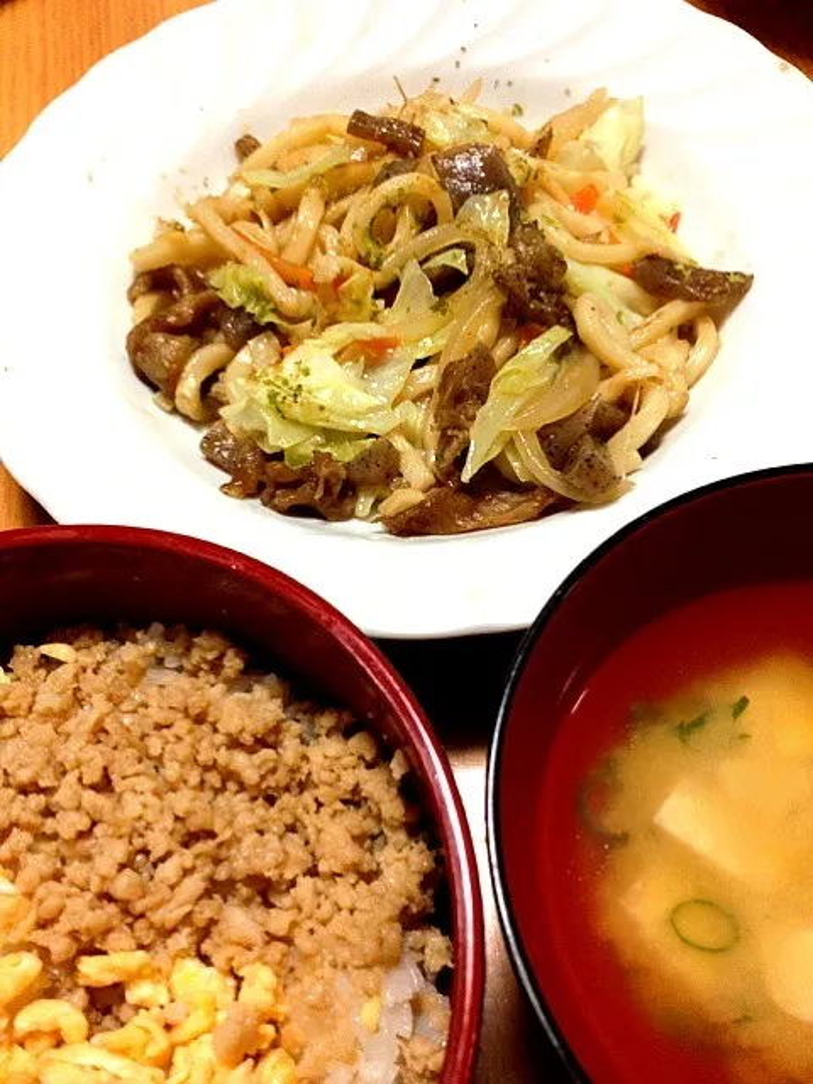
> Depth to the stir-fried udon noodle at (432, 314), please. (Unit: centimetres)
43.6 centimetres
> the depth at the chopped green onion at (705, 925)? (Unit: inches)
11.7 inches
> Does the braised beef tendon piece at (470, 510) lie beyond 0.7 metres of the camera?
no
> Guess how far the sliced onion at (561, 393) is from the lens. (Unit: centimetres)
41.7 centimetres
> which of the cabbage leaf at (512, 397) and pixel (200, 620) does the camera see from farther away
the cabbage leaf at (512, 397)
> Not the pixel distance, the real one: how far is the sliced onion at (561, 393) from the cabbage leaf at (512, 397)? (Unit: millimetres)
13 millimetres
